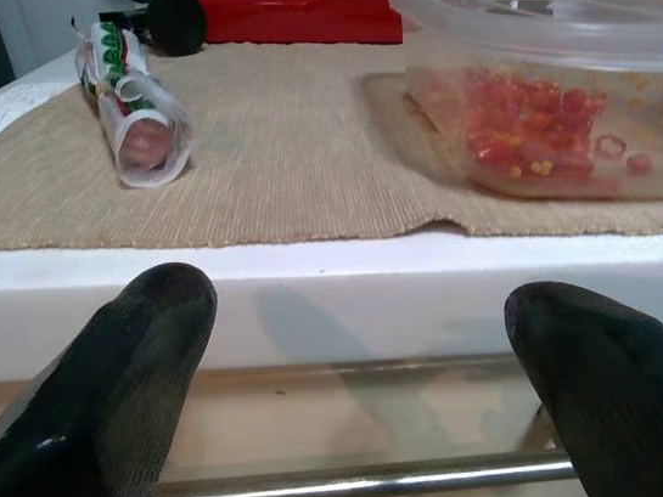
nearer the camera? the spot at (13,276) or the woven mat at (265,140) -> That would be the spot at (13,276).
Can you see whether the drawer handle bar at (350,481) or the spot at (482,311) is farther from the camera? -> The drawer handle bar at (350,481) is the more distant one.
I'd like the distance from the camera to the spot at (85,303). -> The depth is 5.6in.
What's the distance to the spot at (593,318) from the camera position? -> Somewhere near 3.1in.
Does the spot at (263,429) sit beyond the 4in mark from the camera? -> yes
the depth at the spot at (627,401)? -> That's 2.6in.
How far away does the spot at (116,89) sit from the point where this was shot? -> 7.3in.
